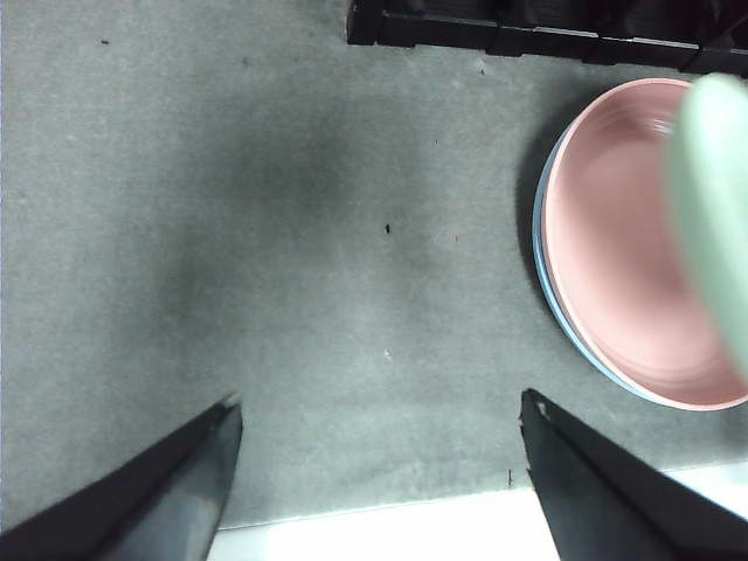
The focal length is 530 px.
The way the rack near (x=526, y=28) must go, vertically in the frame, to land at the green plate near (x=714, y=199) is down.
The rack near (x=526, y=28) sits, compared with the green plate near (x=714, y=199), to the left in the photo.
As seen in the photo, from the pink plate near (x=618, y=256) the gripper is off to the left.
